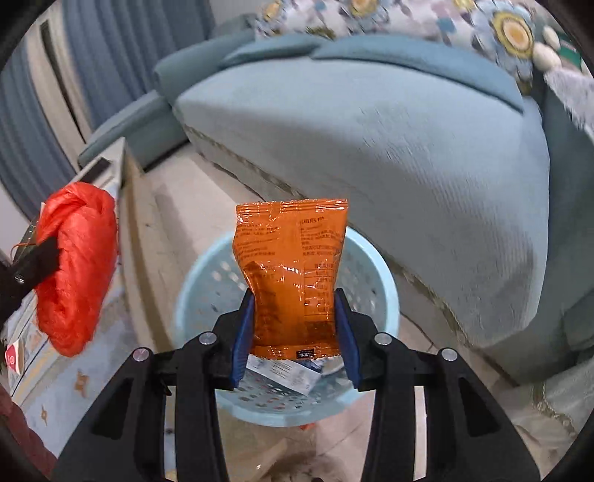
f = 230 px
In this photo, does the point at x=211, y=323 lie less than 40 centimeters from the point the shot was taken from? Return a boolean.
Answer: True
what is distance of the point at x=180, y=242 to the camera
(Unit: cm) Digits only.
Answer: 80.8
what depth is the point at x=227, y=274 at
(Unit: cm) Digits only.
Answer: 33.7
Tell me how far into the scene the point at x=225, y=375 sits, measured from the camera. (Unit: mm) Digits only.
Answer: 63
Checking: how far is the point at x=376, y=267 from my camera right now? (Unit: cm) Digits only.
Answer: 25.6
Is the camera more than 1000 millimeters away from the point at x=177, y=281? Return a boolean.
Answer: False
